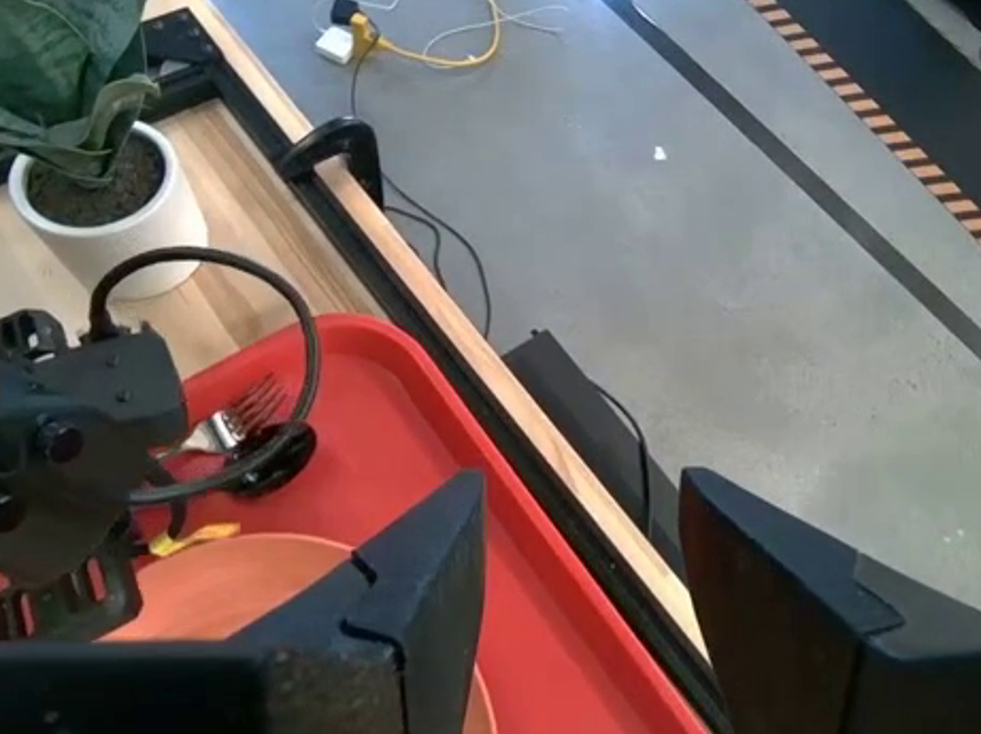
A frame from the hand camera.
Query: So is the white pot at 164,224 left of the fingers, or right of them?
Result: left
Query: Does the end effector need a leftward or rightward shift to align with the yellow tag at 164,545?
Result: left
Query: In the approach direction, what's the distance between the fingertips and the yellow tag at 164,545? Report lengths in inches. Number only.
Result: 9.3
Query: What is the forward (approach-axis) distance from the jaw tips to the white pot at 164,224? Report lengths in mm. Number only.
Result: 341
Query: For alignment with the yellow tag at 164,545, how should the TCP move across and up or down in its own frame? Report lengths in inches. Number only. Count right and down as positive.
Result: (-8.6, 6.8)
